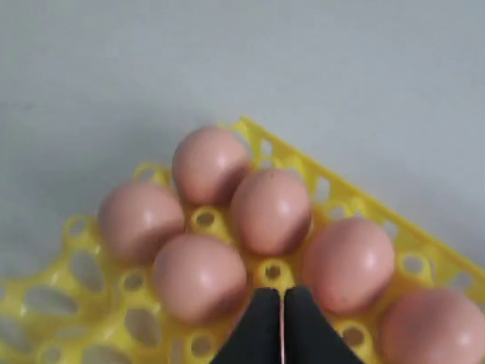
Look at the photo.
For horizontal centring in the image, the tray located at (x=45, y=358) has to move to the right.
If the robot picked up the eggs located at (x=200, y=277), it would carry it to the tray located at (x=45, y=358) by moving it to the left in the frame.
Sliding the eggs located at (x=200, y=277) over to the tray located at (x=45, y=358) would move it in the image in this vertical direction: down.
